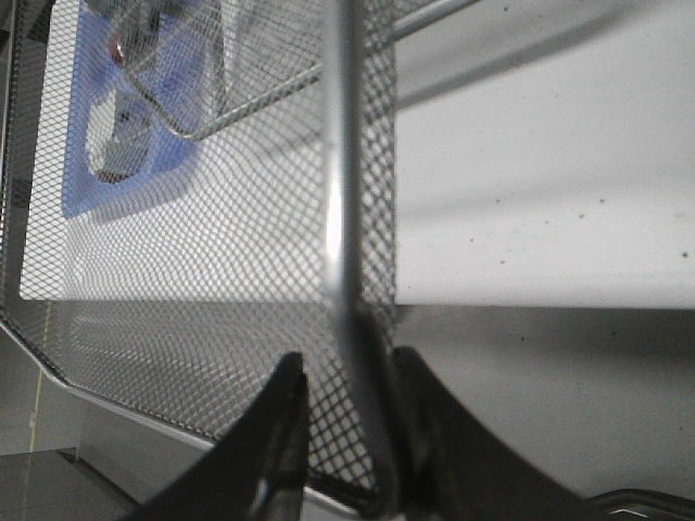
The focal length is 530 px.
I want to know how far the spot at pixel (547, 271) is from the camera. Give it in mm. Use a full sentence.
The estimated depth of the spot at pixel (547, 271) from the camera is 179 millimetres.
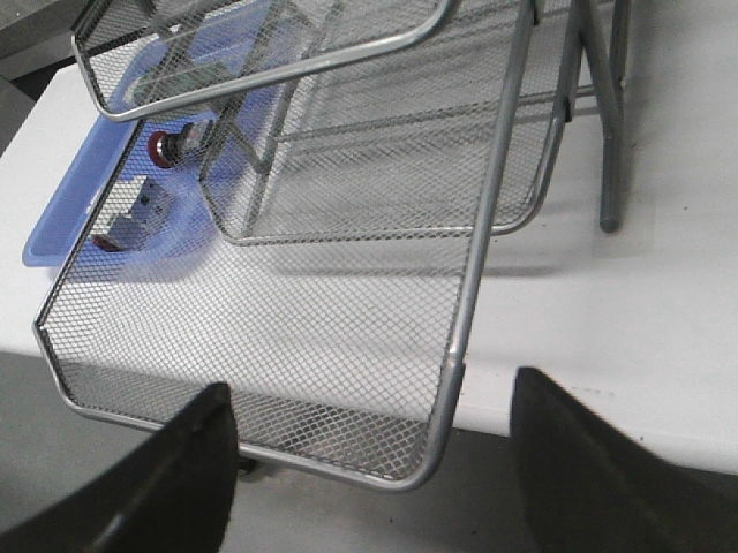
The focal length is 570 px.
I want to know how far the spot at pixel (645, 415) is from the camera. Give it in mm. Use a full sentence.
The estimated depth of the spot at pixel (645, 415) from the camera is 261 millimetres.
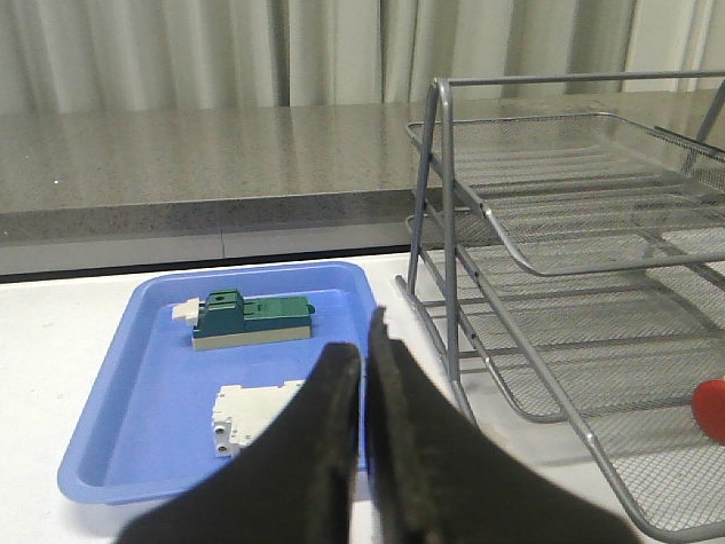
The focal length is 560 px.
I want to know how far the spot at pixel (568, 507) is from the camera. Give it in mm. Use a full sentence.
The estimated depth of the spot at pixel (568, 507) from the camera is 60 millimetres.
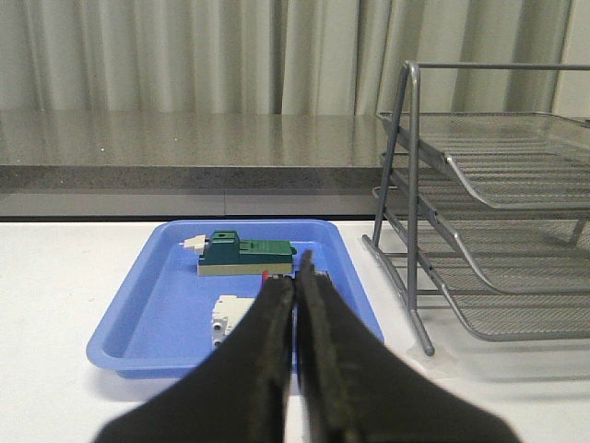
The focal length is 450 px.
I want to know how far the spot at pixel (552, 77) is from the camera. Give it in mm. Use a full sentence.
The estimated depth of the spot at pixel (552, 77) from the camera is 1290 millimetres.
